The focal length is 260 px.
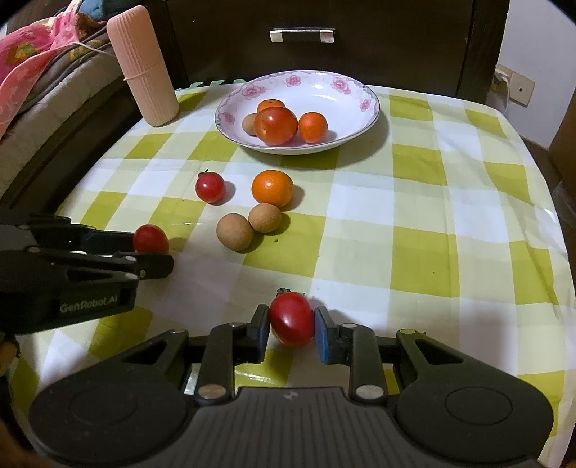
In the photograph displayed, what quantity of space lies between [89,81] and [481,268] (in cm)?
53.8

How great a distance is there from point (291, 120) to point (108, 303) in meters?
0.220

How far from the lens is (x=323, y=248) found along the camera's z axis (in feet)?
0.679

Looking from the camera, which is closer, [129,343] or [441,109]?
[129,343]

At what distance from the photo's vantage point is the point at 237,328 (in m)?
0.101

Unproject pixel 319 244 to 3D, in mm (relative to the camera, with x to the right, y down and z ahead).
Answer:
(23, -4, 209)

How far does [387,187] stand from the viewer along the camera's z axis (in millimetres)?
231

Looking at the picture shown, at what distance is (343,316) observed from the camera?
0.177m

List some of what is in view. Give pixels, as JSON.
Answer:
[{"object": "stem", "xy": [283, 291]}]

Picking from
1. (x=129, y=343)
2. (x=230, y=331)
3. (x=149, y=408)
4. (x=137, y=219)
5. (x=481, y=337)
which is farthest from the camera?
(x=137, y=219)

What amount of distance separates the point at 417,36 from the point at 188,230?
1.216 ft

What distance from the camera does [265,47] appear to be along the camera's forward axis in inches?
12.68

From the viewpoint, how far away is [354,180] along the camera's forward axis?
24.0 centimetres

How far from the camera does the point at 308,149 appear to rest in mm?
222

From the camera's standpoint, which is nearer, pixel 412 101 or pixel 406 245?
pixel 406 245

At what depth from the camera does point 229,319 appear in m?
0.184

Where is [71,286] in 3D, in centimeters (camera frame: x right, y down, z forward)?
(-9.3, 1.6, 8.6)

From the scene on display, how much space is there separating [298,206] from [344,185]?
48 millimetres
